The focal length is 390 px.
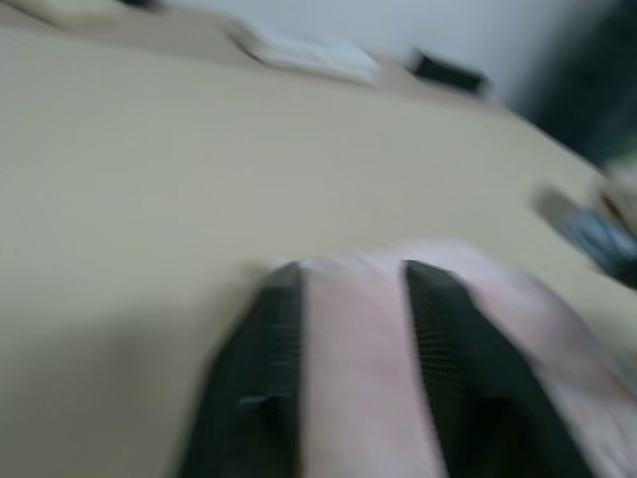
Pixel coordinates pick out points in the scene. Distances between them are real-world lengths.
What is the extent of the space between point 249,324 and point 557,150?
79.0 cm

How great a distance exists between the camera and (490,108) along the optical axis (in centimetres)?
75.6

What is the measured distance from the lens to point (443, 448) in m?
0.071

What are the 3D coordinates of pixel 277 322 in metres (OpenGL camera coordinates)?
(-0.008, -0.015, -0.072)

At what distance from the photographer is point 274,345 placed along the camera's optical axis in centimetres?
6.8

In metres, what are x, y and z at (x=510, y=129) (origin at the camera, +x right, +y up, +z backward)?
(0.342, 0.198, -0.698)

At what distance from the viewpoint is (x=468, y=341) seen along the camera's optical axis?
0.068 metres

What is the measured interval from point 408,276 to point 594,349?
0.230m

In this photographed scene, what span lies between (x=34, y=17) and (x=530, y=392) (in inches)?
19.10

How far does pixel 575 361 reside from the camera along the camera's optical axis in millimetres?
235

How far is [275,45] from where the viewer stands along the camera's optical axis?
48.3cm

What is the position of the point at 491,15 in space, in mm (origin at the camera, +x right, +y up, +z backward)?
(363, 474, -818)

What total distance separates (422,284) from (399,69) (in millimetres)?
740

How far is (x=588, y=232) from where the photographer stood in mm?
386

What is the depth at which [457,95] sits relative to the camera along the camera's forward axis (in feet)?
2.440

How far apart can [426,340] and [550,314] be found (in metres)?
0.230

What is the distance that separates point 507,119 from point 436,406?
795 millimetres

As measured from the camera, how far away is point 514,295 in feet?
0.851
